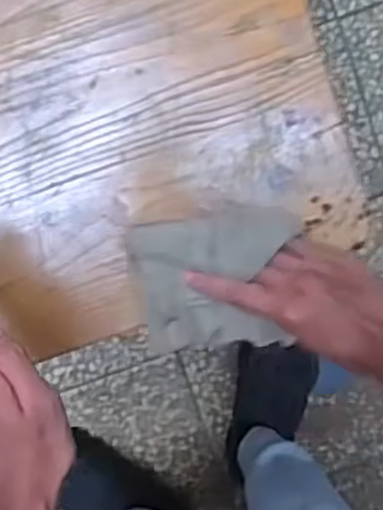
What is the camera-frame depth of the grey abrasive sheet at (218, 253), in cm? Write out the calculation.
Edges: (126, 235), (300, 234)
True span across the view ≈ 14.5 cm
Span in the image = √((300 − 126)² + (235 − 234)²) = 174 px
Focal length ≈ 760 px
Distance from the camera = focal length × true span ÷ span in the image = 760 × 14.5 ÷ 174 = 63.3 cm
